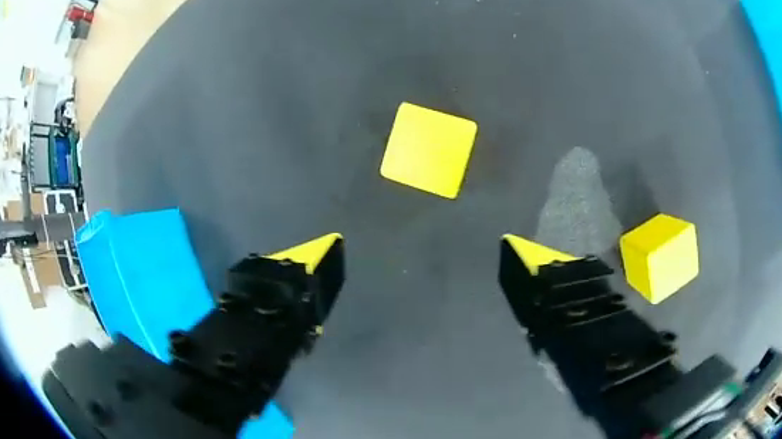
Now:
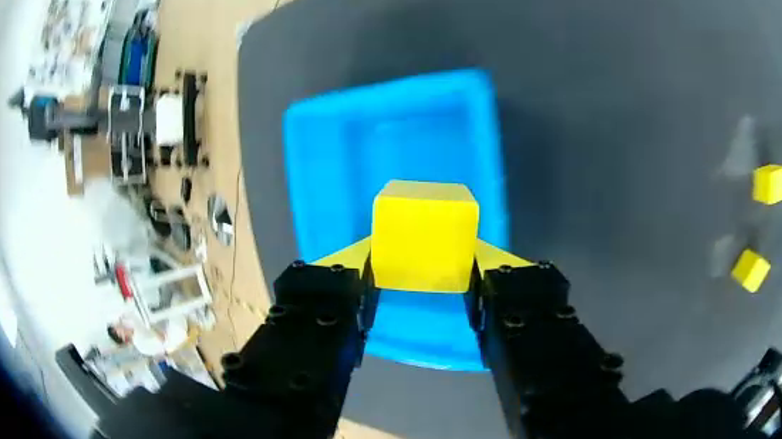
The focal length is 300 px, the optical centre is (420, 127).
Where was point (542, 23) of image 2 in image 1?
[206, 103]
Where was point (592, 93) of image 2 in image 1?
[255, 181]
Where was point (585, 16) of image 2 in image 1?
[242, 76]
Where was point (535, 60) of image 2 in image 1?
[203, 152]
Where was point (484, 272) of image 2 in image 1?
on the gripper
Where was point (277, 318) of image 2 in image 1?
on the gripper
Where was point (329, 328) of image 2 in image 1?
on the gripper
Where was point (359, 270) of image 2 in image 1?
on the gripper
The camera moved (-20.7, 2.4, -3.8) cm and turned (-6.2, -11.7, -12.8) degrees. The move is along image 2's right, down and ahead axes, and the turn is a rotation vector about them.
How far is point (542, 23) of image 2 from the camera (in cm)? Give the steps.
Same point in image 1: (206, 103)
Lens distortion: too large to triangulate
Depth by eye ≈ 23.0 cm
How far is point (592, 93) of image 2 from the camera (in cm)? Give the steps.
Same point in image 1: (255, 181)
Lens distortion: too large to triangulate
Depth by eye ≈ 21.5 cm
